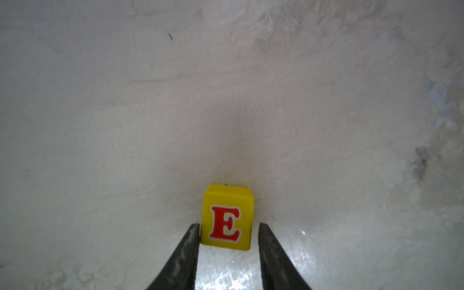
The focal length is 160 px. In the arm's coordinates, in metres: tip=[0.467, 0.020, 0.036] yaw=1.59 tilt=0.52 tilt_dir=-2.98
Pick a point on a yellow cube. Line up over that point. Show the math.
Yellow cube: pixel (228, 201)
Spot straight below the gripper: (227, 236)
Error right in the picture: about 0.000 m
Error up in the picture: about 0.019 m
Picture right, in the arm's axes = (cos(yaw), sin(yaw)) = (cos(1.59), sin(1.59)) = (-0.019, 1.000)
Picture up, in the arm's axes = (-sin(yaw), cos(yaw)) = (-1.000, -0.019)
Move = error right * picture right + error up * picture up = 0.000 * (-0.019, 1.000) + 0.019 * (-1.000, -0.019) = (-0.019, 0.000) m
Target = tip + move = (0.467, 0.020) + (-0.019, 0.000) = (0.448, 0.020) m
Distance to move = sqrt((-0.019)^2 + 0.000^2) = 0.019 m
Lined up before the move (within 0.02 m)? 0.019 < 0.02, so yes
